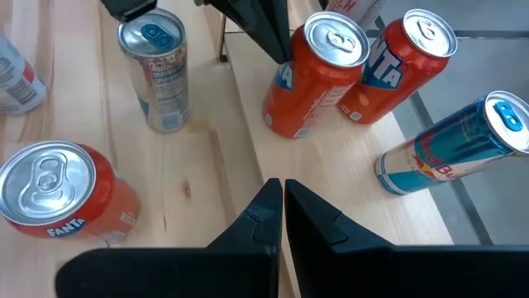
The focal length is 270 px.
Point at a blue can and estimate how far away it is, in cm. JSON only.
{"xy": [480, 136], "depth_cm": 19.7}
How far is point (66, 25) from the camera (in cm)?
34.7
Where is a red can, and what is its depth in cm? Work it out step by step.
Position in the image: (67, 199)
Edge pixels: (66, 237), (73, 143)
Span in pixels = √((73 − 66)² + (237 − 143)²) = 94 px
True span ≈ 6.0 cm
Distance = focal length × true span / span in pixels = 270 × 6.0 / 94 = 17.2 cm
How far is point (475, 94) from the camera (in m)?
1.765
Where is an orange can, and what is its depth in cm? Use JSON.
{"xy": [315, 78], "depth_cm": 20.6}
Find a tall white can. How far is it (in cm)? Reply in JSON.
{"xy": [22, 88], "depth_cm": 27.0}
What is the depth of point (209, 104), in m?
0.348
